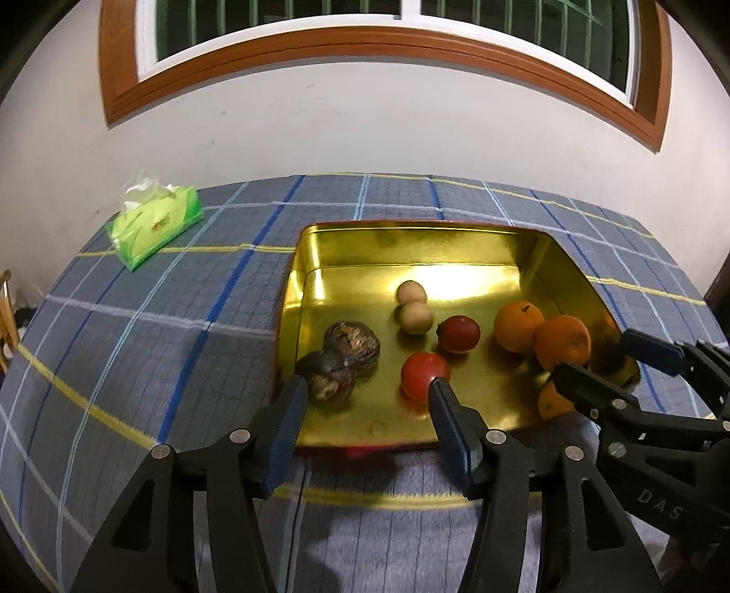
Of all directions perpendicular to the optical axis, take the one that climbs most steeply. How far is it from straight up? around 45°
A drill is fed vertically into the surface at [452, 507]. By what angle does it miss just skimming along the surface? around 90°
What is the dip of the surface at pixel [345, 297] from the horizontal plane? around 4°
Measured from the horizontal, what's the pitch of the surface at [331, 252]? around 90°
